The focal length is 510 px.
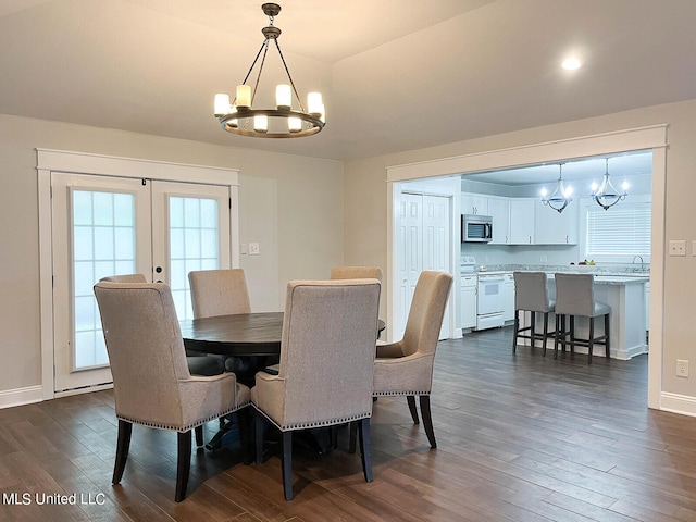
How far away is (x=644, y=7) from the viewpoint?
2.80 metres

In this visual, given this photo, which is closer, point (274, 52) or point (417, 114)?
point (274, 52)

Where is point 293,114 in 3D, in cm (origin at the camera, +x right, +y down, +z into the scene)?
(-29, -78, 271)

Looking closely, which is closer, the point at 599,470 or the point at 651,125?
the point at 599,470

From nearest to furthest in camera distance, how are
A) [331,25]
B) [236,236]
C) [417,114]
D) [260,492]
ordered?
[260,492] → [331,25] → [417,114] → [236,236]

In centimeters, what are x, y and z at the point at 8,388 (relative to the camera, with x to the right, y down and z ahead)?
(-268, 101, 402)

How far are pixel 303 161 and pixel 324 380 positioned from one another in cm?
394

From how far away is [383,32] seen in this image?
10.8ft

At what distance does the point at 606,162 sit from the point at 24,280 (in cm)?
653

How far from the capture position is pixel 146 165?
185 inches

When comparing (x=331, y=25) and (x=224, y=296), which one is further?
(x=224, y=296)

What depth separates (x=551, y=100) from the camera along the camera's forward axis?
12.8ft

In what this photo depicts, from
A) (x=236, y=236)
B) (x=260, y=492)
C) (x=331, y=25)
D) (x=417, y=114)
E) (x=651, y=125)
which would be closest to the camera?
(x=260, y=492)

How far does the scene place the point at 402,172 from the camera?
5.69 m

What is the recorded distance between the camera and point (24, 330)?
4.11m

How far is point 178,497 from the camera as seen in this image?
8.08ft

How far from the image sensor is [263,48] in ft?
11.5

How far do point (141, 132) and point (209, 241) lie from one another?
47.9 inches

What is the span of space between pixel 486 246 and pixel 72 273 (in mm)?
6055

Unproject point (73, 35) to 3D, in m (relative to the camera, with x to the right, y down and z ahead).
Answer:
(-1.69, -1.39, 3.14)

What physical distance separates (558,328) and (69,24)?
17.6 ft

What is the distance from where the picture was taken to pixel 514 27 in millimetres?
3131

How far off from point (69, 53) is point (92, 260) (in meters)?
1.80
